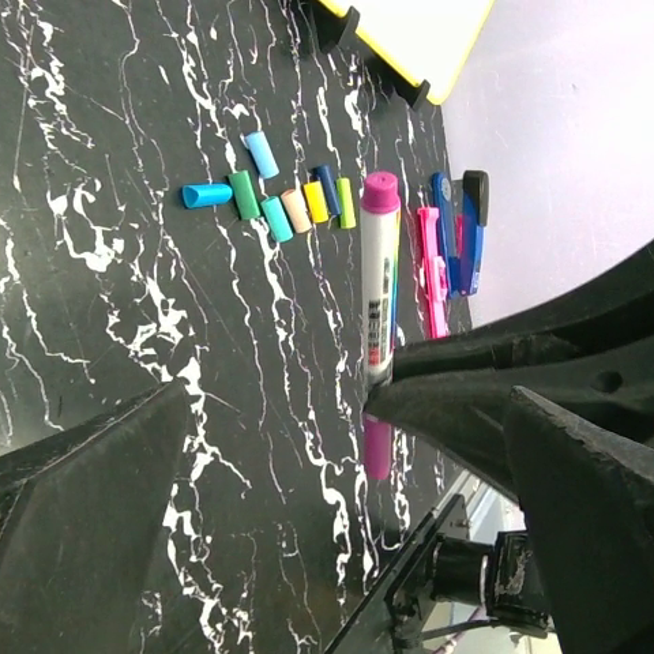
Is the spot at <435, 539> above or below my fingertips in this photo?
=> In the photo, the spot at <435, 539> is below the fingertips.
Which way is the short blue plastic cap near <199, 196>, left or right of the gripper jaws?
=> Left!
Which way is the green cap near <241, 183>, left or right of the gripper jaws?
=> Left!
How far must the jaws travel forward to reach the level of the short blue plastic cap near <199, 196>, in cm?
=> 17.3 cm more.
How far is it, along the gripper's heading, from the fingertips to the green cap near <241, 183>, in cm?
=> Looks like 20.8 cm.
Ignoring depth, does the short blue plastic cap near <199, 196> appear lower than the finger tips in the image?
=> No.
